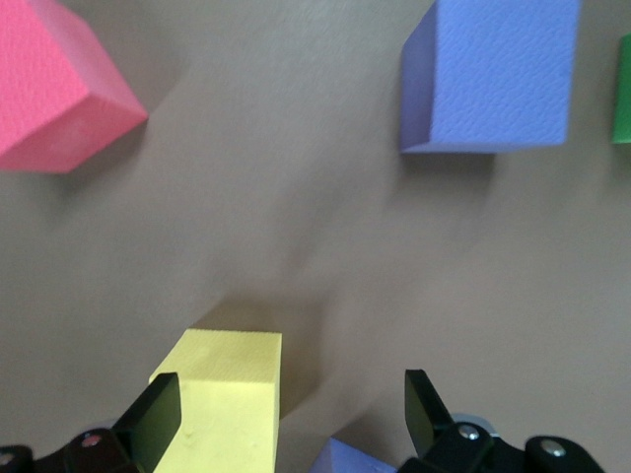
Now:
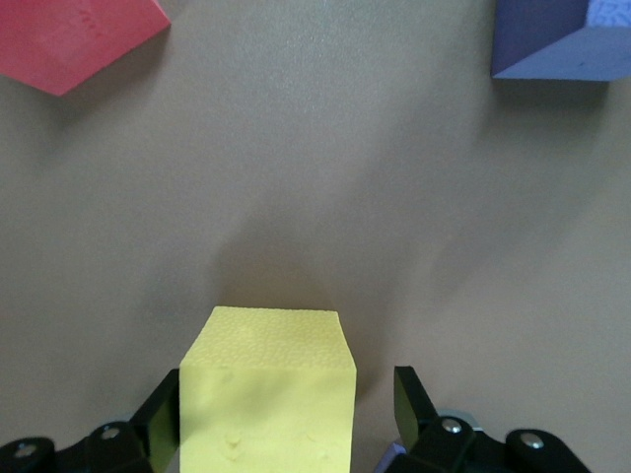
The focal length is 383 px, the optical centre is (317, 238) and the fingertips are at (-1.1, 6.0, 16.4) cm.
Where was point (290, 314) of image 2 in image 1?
[243, 336]
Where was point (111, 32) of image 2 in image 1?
[101, 132]
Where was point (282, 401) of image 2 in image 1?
[223, 405]
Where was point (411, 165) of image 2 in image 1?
[338, 218]
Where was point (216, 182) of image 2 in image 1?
[185, 235]
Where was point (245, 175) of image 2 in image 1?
[208, 230]
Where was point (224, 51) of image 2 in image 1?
[188, 136]
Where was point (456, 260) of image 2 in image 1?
[378, 288]
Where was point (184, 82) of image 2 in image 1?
[160, 159]
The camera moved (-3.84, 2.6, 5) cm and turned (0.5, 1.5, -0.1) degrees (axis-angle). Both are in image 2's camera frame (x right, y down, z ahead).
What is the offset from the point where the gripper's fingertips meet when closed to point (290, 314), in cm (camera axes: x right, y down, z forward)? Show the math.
In image 1: (243, 336)
Lens distortion: small
Corrected for the turn = (243, 336) rotated by (-0.5, -1.5, 0.1) degrees = (232, 340)
Parallax in x = 232 - 290 = -58 px
Pixels from centre = 232 - 317 = -85 px
Depth = (focal length * move right - pixels from centre * move ahead) / parallax = (383 * (-3.84) - (-85) * 5) / (-58) = (-1470.72 - (-425)) / (-58) = -1045.72 / (-58) = 18.0 cm
Right of the camera = (x - centre x) * depth / focal length = (290 - 317) * 18.0 / 383 = -1.3 cm
Down from the camera = (y - centre y) * depth / focal length = (314 - 238) * 18.0 / 383 = 3.6 cm
From the fingertips = (right, down, depth) - fingertips = (-1.3, 3.6, 18.0) - (-1.1, 6.0, 16.4) = (-0.2, -2.4, 1.6) cm
Would the fingertips close on that exact spot? no
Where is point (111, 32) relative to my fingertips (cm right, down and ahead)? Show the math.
In image 1: (101, 132)
Lens distortion: small
Corrected for the turn = (101, 132) rotated by (-0.5, -1.5, 0.1) degrees = (88, 134)
Parallax in y = 134 - 32 = 102 px
Pixels from centre = 134 - 238 = -104 px
Depth = (focal length * move down - pixels from centre * move ahead) / parallax = (383 * 2.6 - (-104) * 5) / 102 = (995.8 - (-520)) / 102 = 1515.8 / 102 = 14.9 cm
Right of the camera = (x - centre x) * depth / focal length = (111 - 317) * 14.9 / 383 = -8.0 cm
Down from the camera = (y - centre y) * depth / focal length = (32 - 238) * 14.9 / 383 = -8.0 cm
From the fingertips = (right, down, depth) - fingertips = (-8.0, -8.0, 14.9) - (-1.1, 6.0, 16.4) = (-6.9, -14.0, -1.5) cm
Would the fingertips close on that exact spot? no
